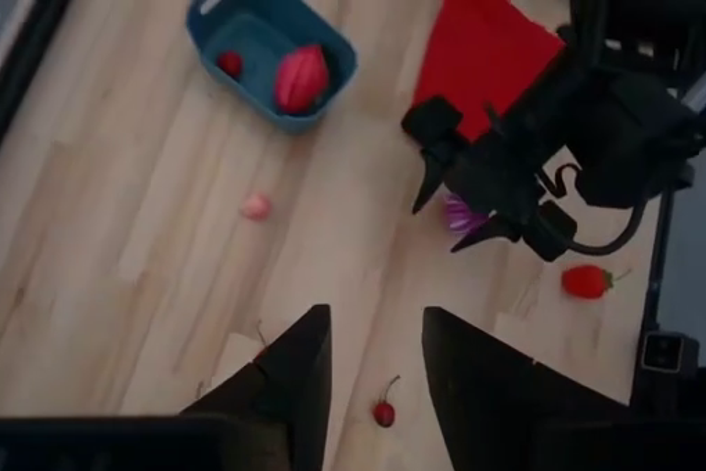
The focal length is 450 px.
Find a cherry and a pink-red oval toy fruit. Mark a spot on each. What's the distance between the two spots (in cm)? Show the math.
Cherry: at (384, 410), depth ≈ 44.4 cm
Pink-red oval toy fruit: at (301, 76), depth ≈ 44.3 cm
Offset across the image ≈ 34.0 cm
Depth offset = 44.4 - 44.3 = 0.1 cm
Distance = √(offset across the image² + depth offset²) = √(34.0² + 0.1²) = 34.0 cm
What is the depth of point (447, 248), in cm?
50.0
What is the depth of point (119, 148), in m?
0.433
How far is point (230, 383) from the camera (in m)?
0.068
